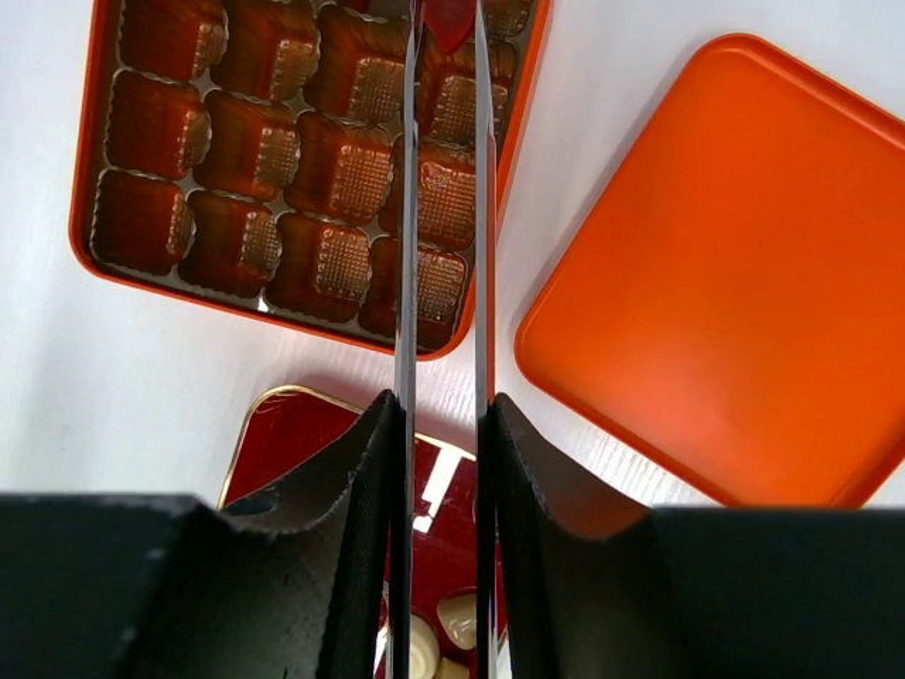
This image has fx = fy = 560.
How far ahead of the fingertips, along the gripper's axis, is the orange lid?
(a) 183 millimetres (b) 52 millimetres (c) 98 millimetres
c
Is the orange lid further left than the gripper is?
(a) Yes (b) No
b
